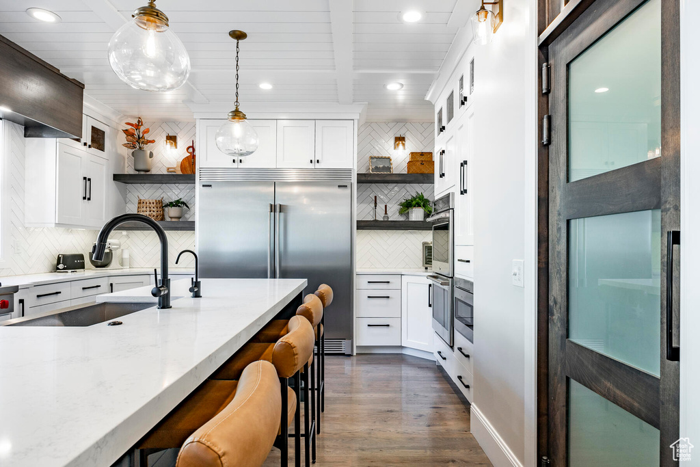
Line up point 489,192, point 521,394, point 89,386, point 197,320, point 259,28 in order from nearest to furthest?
point 89,386, point 197,320, point 521,394, point 489,192, point 259,28

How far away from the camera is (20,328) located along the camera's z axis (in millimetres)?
1249

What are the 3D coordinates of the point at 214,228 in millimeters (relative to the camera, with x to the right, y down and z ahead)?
(-1360, -55, 4230)

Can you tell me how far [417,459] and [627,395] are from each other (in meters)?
1.26

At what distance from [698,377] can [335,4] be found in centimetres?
232

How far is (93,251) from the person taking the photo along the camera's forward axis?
1.38 metres

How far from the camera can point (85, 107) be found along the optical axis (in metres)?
4.14

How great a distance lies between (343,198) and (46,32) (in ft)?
8.59

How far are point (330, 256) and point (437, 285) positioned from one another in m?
1.16

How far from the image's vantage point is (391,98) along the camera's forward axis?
4.13 meters

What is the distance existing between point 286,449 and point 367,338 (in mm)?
3091

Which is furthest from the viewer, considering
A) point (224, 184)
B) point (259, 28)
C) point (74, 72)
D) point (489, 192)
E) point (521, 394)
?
point (224, 184)

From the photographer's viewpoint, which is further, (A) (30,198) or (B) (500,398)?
(A) (30,198)

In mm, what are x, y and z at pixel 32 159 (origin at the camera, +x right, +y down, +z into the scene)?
(-2844, -661, 3762)

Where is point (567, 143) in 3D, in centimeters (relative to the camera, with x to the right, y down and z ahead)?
(79, -32, 152)

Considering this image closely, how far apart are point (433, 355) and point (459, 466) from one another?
195 centimetres

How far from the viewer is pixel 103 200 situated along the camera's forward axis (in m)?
4.51

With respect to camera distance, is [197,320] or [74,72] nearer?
[197,320]

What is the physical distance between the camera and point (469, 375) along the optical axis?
2.72 meters

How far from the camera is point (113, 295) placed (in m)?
1.94

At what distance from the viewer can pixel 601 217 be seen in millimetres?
1323

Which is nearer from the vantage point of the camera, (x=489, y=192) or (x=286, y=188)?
(x=489, y=192)

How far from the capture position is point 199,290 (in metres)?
1.94
